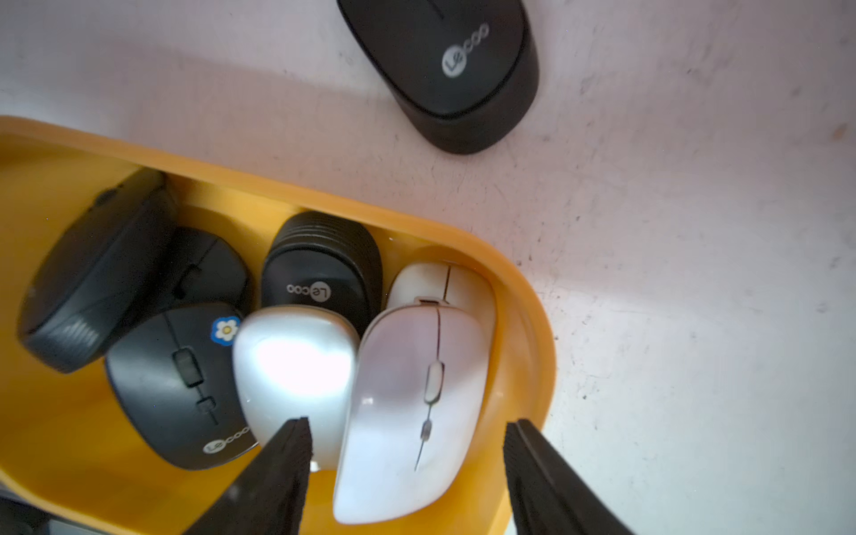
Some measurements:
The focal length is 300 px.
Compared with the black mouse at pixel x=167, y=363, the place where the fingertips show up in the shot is lower.
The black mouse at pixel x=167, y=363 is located 4.6 inches from the end effector's fingertips.
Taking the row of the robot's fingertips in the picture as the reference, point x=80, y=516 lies below it.
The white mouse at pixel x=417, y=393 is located 1.2 inches from the end effector's fingertips.
